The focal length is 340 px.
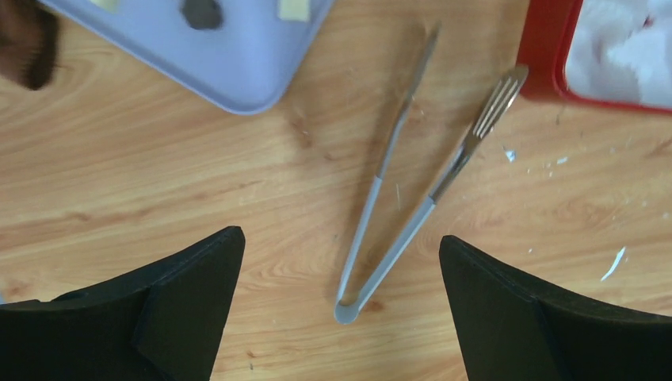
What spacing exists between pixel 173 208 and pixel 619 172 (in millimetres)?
370

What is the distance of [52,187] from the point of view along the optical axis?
11.55 inches

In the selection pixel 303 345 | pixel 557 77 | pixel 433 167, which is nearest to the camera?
pixel 557 77

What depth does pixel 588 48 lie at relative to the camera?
0.227m

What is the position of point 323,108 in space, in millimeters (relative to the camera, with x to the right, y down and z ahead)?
(-14, -67, 267)

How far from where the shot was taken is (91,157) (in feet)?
0.935

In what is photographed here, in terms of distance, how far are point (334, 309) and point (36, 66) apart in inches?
11.85

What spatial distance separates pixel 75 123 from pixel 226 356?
0.813 feet

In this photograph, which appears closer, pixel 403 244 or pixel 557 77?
pixel 557 77

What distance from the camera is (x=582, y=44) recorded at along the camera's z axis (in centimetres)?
22.7

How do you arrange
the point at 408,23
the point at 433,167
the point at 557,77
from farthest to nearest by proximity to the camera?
1. the point at 433,167
2. the point at 408,23
3. the point at 557,77

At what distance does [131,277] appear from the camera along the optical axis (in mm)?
89

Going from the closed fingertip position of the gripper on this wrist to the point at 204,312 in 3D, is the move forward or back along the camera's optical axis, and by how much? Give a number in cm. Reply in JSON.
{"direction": "back", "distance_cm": 4.0}

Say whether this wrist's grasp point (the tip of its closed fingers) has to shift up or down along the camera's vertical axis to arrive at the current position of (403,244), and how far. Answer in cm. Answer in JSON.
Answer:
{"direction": "down", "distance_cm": 2.5}

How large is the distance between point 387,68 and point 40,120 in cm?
28.5

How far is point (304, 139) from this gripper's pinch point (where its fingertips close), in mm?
143

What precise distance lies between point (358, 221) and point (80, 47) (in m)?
0.258

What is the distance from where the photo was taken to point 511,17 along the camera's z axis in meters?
0.245

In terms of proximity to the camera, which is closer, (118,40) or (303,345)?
(118,40)

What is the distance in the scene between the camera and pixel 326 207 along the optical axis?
0.289 meters

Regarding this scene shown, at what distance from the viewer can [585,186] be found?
276mm

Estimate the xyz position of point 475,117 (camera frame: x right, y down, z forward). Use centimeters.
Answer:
(10.4, -5.9, 26.5)

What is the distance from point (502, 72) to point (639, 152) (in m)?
0.128

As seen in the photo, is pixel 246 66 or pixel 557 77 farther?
pixel 246 66

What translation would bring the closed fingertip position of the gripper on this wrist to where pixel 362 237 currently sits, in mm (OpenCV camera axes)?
(18, 18, 139)

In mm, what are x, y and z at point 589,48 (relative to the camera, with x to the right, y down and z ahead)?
(166, -98, 227)

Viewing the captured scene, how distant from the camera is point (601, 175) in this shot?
273mm
